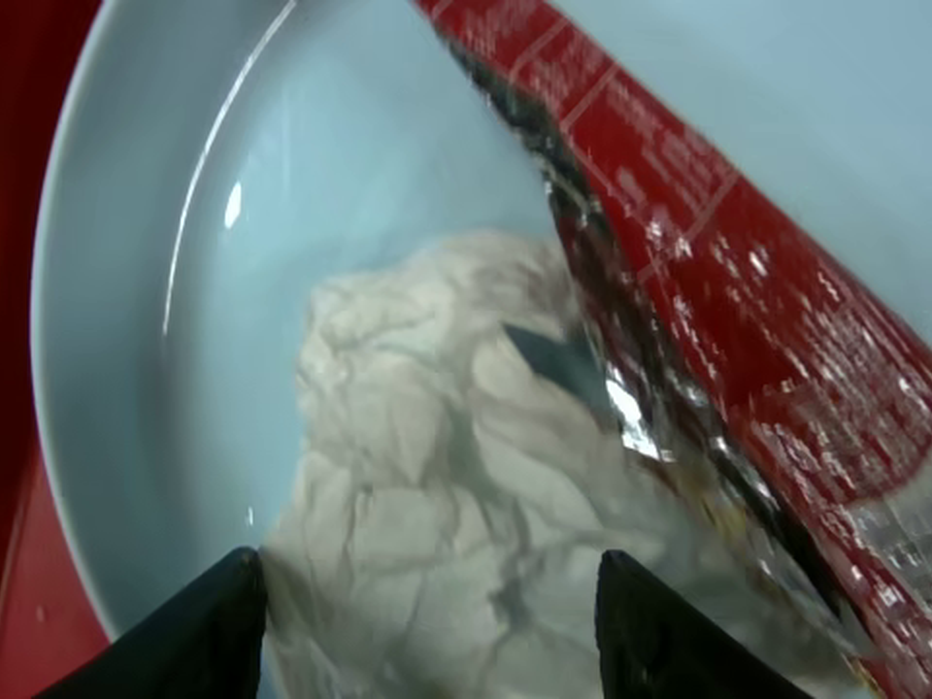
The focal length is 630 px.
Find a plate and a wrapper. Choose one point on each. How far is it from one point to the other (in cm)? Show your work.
Plate: pixel (282, 138), depth ≈ 9.1 cm
Wrapper: pixel (868, 476), depth ≈ 8.8 cm
Gap across the image ≈ 9.6 cm
Depth gap = 9.1 - 8.8 = 0.3 cm
Straight-line distance = √(gap across the image² + depth gap²) = √(9.6² + 0.3²) = 9.6 cm
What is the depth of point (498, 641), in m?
0.093
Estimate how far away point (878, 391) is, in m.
0.088
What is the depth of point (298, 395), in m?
0.099
